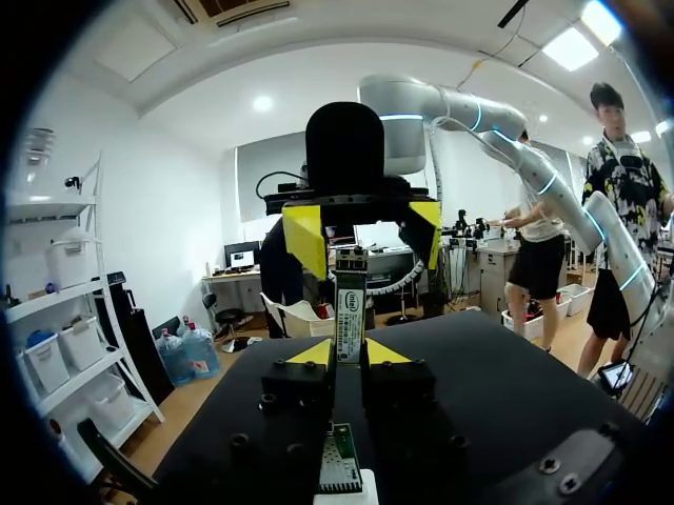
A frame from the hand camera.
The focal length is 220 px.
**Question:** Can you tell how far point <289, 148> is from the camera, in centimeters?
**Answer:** 285.8 cm.

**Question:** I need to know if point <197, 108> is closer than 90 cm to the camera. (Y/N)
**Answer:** N.

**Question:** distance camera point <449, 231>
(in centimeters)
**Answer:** 227.7 cm.

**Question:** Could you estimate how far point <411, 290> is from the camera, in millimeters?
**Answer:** 2186 mm.

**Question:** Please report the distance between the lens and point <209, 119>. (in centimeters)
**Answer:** 183.5 cm.

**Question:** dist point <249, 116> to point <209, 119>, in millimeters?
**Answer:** 503 mm.

